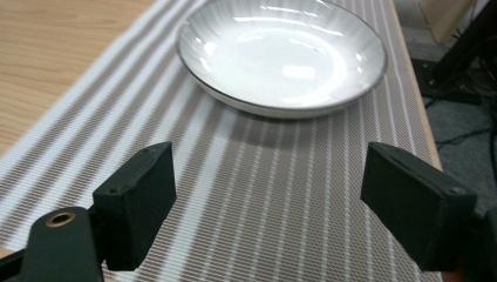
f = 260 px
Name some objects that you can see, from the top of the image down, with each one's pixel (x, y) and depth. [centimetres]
- white ceramic plate: [285, 59]; 25.3 cm
- striped cloth placemat: [260, 199]; 16.5 cm

